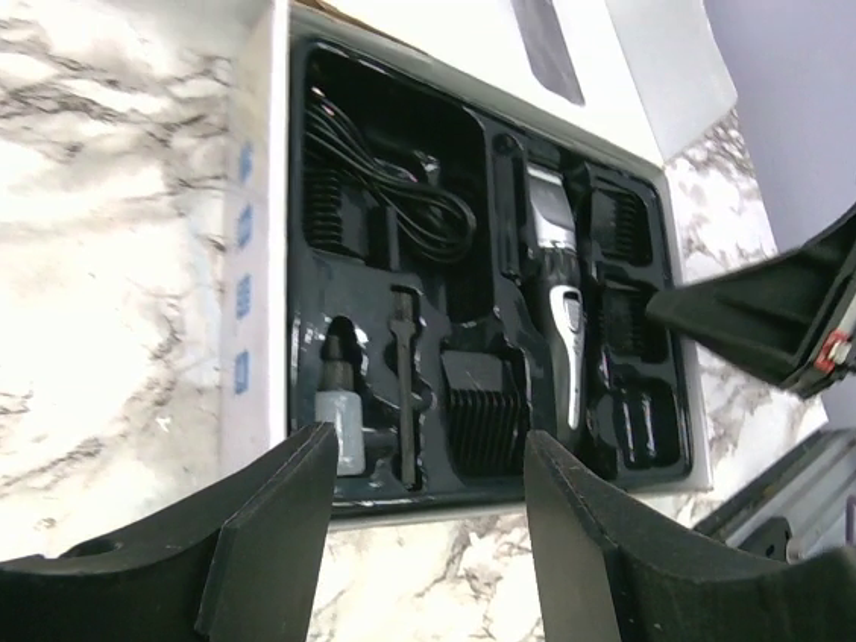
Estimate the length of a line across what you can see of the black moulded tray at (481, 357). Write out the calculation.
Physical size ≈ 19.6 cm
Opposite edges: (482, 112), (491, 508)
Size in pixels = √((491 − 482)² + (508 − 112)²) = 396 px
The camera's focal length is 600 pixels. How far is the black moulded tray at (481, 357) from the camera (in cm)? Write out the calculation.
Depth = focal length × physical size ÷ size in pixels = 600 × 19.6 ÷ 396 = 29.7 cm
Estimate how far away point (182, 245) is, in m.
0.251
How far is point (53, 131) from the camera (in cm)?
22.9
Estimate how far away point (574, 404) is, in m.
0.312
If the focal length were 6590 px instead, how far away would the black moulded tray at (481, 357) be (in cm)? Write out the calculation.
Depth = focal length × physical size ÷ size in pixels = 6590 × 19.6 ÷ 396 = 326.2 cm
